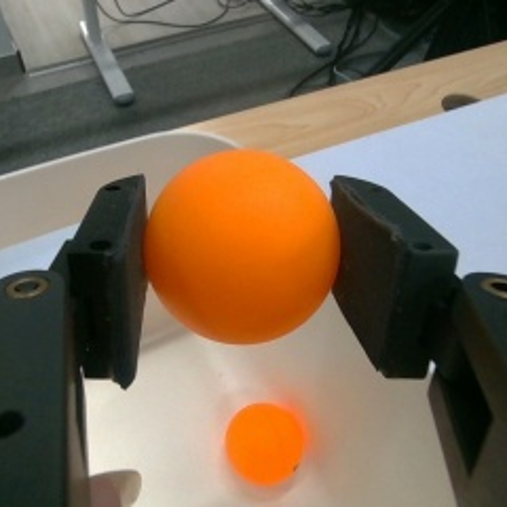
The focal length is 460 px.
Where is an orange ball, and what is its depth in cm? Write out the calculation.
Pixel: (263, 438)
Edges: (227, 444), (303, 444)
Apparent span = 303 - 227 = 76 px
True span ≈ 4.0 cm
Distance from the camera = focal length * true span / apparent span = 460 * 4.0 / 76 = 24.2 cm
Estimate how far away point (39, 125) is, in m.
1.495
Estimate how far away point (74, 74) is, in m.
1.662
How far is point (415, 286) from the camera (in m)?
0.081
